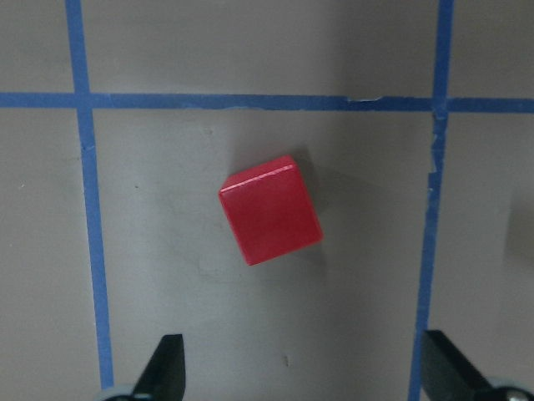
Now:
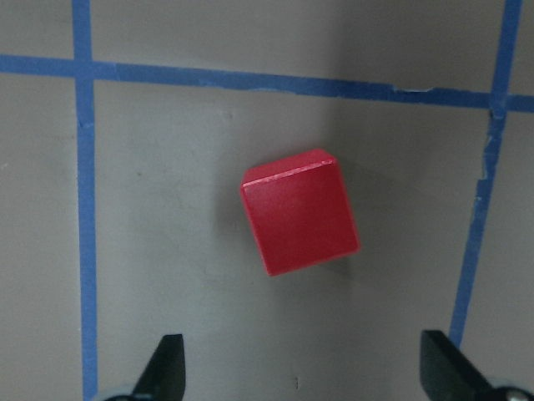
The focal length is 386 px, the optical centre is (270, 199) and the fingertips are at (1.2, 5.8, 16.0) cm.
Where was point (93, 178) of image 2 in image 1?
[97, 192]
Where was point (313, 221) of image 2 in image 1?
[281, 217]
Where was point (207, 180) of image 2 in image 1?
[194, 188]
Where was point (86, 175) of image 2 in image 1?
[91, 190]
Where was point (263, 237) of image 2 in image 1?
[240, 234]
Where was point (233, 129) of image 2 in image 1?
[213, 143]
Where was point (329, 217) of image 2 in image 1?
[295, 213]
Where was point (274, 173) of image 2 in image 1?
[246, 178]
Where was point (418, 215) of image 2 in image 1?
[379, 207]
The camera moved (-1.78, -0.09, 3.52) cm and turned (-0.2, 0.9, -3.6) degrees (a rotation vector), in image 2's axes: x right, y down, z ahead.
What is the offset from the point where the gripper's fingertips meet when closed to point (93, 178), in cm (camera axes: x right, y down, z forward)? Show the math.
Match in image 1: (97, 192)
Lens distortion: small
With the camera's turn undone = (97, 192) rotated by (0.2, -0.9, 3.6) degrees = (90, 179)
Shift in x = 90 − 93 = -3 px, too small to triangulate
Estimated depth ≈ 21.8 cm
Right of the camera = (x − centre x) × depth / focal length = (93 − 270) × 21.8 / 386 = -10.0 cm
Down from the camera = (y − centre y) × depth / focal length = (178 − 199) × 21.8 / 386 = -1.2 cm
Offset = (right, down, depth) − fingertips = (-10.0, -1.2, 21.8) − (1.2, 5.8, 16.0) = (-11.2, -7.0, 5.8) cm
Would the fingertips close on that exact spot? no
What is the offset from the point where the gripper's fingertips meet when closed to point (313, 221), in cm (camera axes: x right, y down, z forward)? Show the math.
Match in image 1: (281, 217)
Lens distortion: small
With the camera's turn undone = (281, 217) rotated by (0.2, -0.9, 3.6) degrees = (274, 216)
Shift in x = 274 − 313 = -39 px
Pixels from centre = 274 − 270 = 4 px
Depth = (focal length × move right − pixels from centre × move ahead) / shift = (386 × (-1.78) − 4 × 3.52) / (-39) = (-687.08 − 14.08) / (-39) = -701.16 / (-39) = 18.0 cm
Right of the camera = (x − centre x) × depth / focal length = (313 − 270) × 18.0 / 386 = 2.0 cm
Down from the camera = (y − centre y) × depth / focal length = (221 − 199) × 18.0 / 386 = 1.0 cm
Offset = (right, down, depth) − fingertips = (2.0, 1.0, 18.0) − (1.2, 5.8, 16.0) = (0.8, -4.8, 2.0) cm
Would the fingertips close on that exact spot? no
